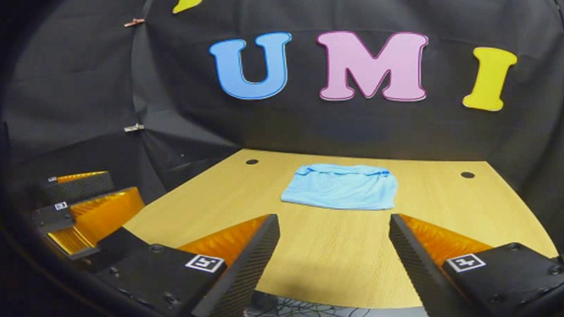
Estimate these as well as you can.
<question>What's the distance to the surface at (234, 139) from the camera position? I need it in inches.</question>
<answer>Estimated at 39.5 inches.</answer>
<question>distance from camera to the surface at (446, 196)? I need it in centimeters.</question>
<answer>Roughly 51.3 centimeters from the viewpoint.</answer>
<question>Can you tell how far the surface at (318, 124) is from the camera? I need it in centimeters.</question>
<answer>Approximately 80.7 centimeters.</answer>
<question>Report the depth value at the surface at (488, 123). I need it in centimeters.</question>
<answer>50.9 centimeters, roughly.</answer>
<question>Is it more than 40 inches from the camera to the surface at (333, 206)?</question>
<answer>No.</answer>
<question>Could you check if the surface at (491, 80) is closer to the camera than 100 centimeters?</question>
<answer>Yes.</answer>
